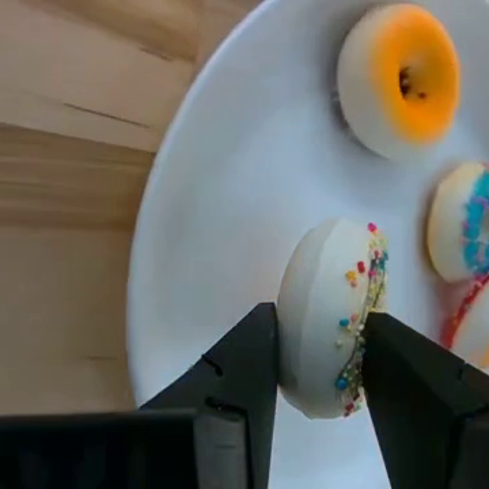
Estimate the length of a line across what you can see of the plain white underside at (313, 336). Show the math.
True span ≈ 4.3 cm
Endpoints: (299, 409), (336, 220)
Span in pixels = √((336 − 299)² + (409 − 220)²) = 193 px
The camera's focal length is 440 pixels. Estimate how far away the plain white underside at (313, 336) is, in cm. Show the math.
Depth = focal length × true span / span in pixels = 440 × 4.3 / 193 = 9.8 cm
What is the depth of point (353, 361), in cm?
9.4
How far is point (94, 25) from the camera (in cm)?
9.9
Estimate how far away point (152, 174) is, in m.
0.09
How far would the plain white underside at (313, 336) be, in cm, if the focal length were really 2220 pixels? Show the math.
Depth = focal length × true span / span in pixels = 2220 × 4.3 / 193 = 49.5 cm
